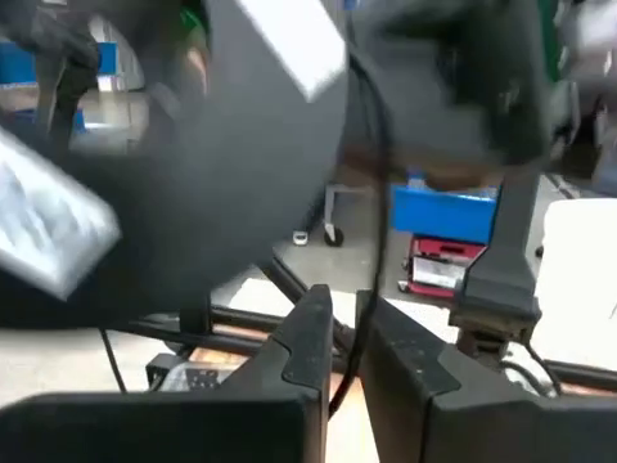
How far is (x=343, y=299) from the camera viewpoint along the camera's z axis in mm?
670

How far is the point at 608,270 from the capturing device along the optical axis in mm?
1394

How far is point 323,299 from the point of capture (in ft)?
0.314

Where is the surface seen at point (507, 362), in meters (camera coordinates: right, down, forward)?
(0.223, 0.146, 0.465)

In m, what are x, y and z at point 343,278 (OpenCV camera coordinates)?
(0.182, 0.243, 2.156)

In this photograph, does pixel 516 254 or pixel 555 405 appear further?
pixel 516 254

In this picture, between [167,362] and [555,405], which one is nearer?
[555,405]

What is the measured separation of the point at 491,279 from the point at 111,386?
1.437 metres

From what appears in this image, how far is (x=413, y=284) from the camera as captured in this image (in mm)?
2013

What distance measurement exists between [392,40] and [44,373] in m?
1.803

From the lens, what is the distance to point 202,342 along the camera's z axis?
546mm

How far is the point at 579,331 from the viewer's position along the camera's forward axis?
1.976 feet

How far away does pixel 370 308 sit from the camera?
0.094m

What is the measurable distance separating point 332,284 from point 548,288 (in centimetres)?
95.1

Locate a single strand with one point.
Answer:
[361, 335]

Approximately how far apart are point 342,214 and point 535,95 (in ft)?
9.356

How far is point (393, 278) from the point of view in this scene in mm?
2168
